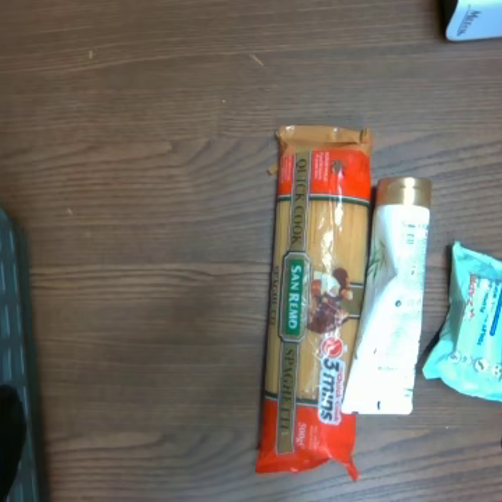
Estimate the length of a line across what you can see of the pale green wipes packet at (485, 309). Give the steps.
Physical span ≈ 12.4 cm
Edge pixels: (465, 394), (498, 261)
Span in pixels = √((498 − 465)² + (394 − 261)²) = 137 px
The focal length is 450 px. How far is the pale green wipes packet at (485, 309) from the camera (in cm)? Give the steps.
Depth = focal length × physical span / span in pixels = 450 × 12.4 / 137 = 40.7 cm
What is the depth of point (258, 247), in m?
0.444
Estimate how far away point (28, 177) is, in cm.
46.3
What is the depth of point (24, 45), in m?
0.475
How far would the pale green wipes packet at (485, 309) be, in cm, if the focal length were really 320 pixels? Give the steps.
Depth = focal length × physical span / span in pixels = 320 × 12.4 / 137 = 29.0 cm
